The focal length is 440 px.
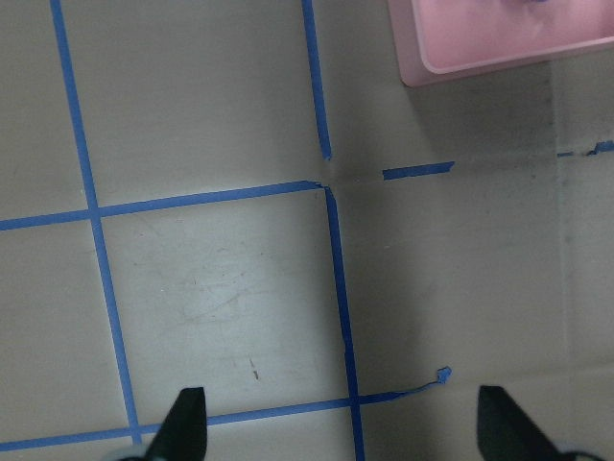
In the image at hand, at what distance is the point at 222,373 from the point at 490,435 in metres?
0.384

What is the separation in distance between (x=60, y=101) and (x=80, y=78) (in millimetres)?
30

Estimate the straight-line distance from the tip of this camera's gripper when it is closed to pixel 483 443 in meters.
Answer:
0.048

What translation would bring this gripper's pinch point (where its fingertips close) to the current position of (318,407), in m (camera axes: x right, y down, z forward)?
(-0.002, 0.134, 0.326)

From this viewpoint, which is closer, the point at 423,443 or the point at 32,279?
the point at 32,279

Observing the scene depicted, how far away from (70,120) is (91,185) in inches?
2.62

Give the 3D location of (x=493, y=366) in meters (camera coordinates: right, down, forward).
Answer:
(0.202, 0.147, 0.488)

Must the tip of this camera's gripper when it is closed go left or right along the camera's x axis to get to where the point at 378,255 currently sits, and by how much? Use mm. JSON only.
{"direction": "right", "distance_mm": 60}

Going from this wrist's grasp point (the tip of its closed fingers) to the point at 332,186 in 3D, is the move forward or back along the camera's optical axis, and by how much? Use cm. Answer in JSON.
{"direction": "forward", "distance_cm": 29.7}

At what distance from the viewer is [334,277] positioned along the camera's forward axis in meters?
0.469

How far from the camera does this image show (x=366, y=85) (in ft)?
1.460

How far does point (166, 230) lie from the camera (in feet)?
1.499

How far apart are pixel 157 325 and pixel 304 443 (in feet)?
0.677

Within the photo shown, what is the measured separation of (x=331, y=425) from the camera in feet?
1.606

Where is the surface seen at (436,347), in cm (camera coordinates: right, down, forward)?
(13.8, 12.4, 48.3)

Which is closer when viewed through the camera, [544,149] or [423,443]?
[544,149]

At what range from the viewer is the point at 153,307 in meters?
0.467

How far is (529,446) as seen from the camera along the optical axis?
0.111 meters

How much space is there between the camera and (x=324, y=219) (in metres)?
0.461

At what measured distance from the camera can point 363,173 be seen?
456 mm

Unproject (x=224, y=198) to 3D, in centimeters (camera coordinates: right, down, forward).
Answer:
(-8.6, -3.5, 45.5)

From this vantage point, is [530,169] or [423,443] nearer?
[530,169]

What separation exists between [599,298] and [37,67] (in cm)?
62.6

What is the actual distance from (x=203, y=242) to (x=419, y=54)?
0.270 metres

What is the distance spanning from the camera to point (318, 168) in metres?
0.454
